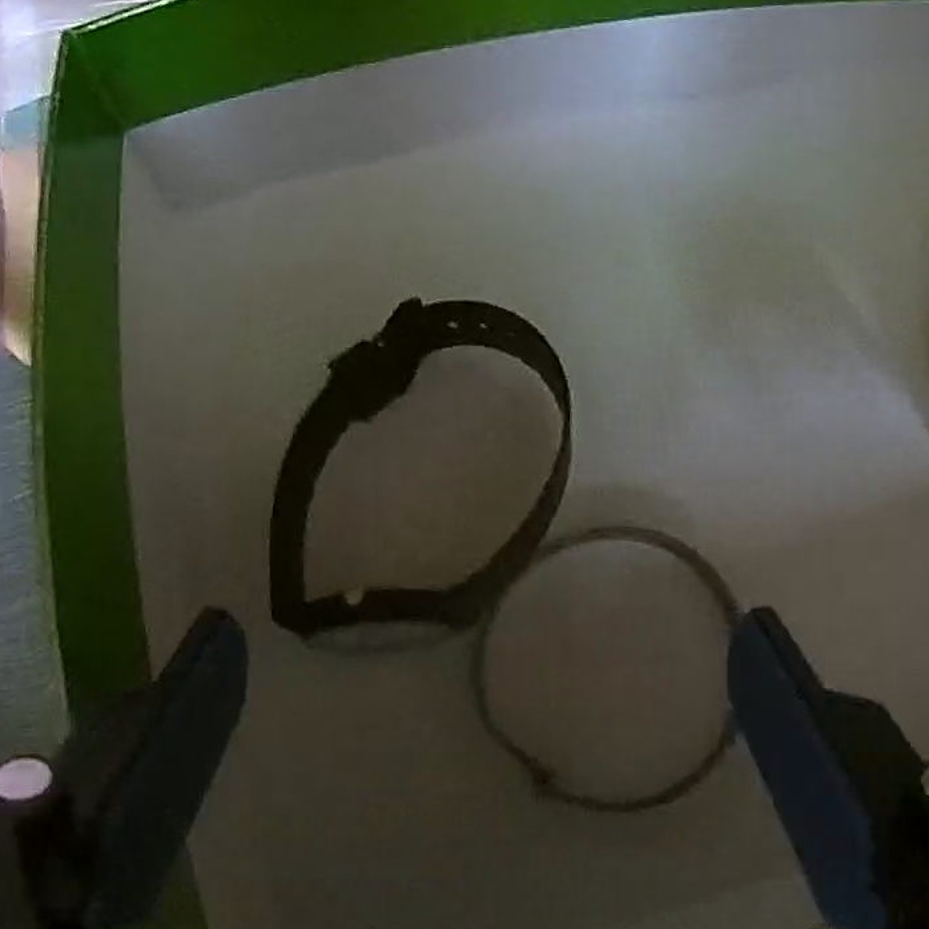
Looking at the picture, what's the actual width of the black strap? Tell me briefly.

In reality, the black strap is 2.6 inches wide.

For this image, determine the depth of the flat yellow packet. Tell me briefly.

I'd need a view that shows the flat yellow packet, and this one doesn't.

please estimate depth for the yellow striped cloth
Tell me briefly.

I can't answer that: there isn't a yellow striped cloth in the photo.

